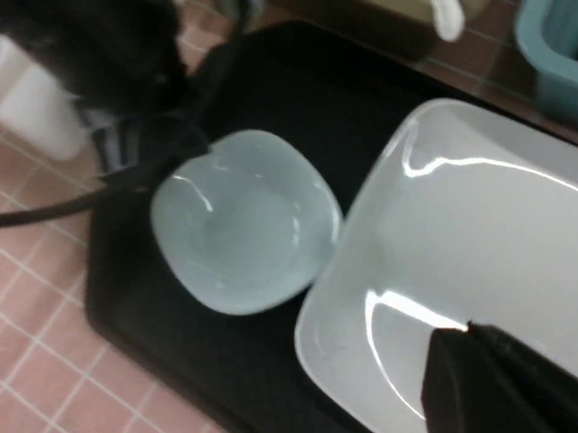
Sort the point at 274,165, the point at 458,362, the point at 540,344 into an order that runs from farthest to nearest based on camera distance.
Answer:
the point at 274,165 → the point at 540,344 → the point at 458,362

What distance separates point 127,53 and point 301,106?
0.752ft

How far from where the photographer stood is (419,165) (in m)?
0.41

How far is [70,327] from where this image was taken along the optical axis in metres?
0.40

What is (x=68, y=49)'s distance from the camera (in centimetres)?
22.0

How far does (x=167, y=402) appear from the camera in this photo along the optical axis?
0.38 meters

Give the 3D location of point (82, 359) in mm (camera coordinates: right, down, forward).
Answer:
(-151, 105, 392)

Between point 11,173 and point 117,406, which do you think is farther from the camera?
point 11,173

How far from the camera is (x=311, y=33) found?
459 millimetres

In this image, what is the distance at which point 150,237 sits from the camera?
1.364 feet

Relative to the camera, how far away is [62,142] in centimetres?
42.6

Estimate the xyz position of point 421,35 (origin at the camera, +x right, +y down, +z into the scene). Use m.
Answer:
(0.092, -0.126, 0.388)

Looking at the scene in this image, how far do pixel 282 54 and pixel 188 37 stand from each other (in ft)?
0.28

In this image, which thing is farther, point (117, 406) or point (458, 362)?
point (117, 406)

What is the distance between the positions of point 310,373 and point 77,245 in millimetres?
206

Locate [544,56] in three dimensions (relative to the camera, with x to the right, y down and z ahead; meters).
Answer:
(0.157, -0.099, 0.347)

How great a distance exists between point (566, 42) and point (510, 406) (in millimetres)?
435

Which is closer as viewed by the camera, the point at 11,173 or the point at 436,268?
the point at 436,268

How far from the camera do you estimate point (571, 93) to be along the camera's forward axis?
362 mm

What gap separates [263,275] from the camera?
0.40 metres

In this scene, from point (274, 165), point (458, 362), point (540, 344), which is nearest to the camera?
point (458, 362)

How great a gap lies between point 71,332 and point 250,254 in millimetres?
145

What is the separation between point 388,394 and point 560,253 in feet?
0.50
